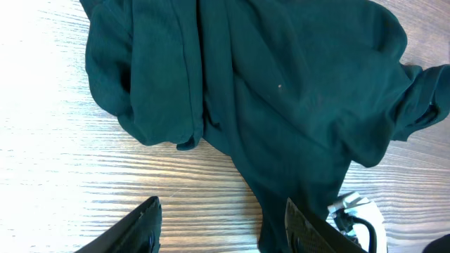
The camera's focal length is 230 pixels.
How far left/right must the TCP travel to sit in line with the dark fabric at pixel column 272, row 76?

right: 4.8 cm

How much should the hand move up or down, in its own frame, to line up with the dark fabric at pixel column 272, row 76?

up: 1.7 cm

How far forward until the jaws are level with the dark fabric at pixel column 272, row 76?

15.6 cm

